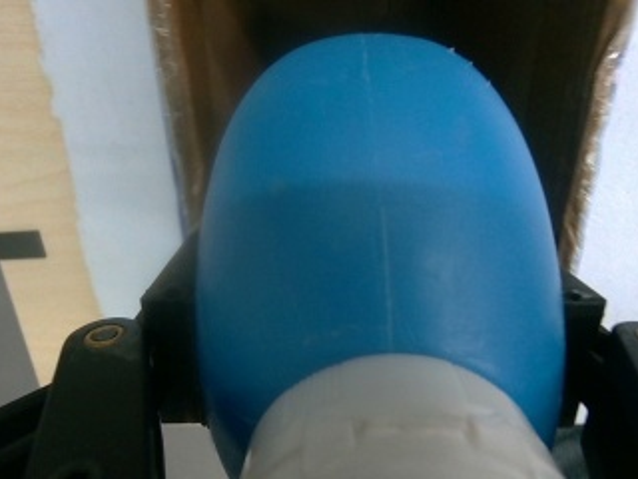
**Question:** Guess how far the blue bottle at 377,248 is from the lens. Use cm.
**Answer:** 6.4 cm

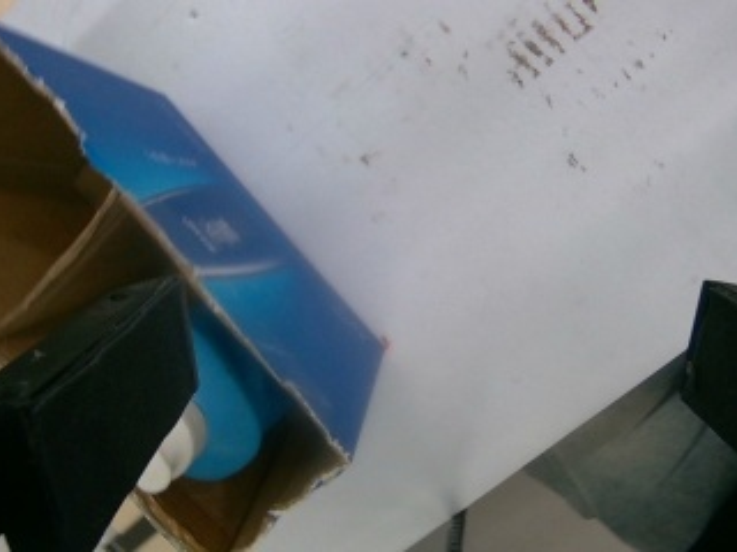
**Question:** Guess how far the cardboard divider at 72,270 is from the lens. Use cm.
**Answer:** 22.7 cm

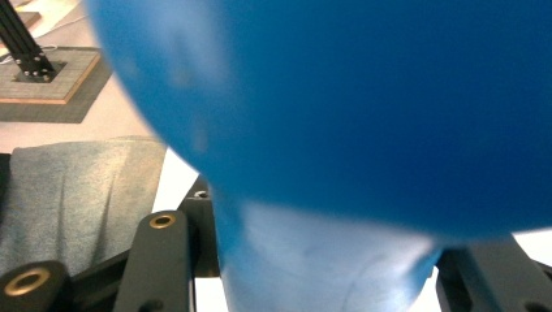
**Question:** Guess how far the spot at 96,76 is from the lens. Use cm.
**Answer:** 133.9 cm

